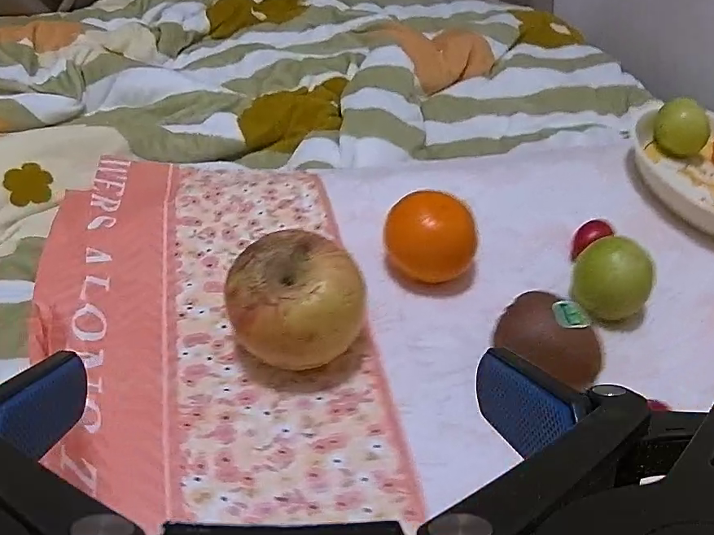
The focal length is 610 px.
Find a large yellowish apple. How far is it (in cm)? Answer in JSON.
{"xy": [297, 295], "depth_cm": 28.9}
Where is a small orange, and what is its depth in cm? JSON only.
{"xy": [428, 232], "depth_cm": 34.8}
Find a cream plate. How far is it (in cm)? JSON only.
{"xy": [695, 174], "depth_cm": 45.9}
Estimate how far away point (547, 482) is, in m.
0.071
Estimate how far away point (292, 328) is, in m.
0.285
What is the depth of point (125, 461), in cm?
27.3
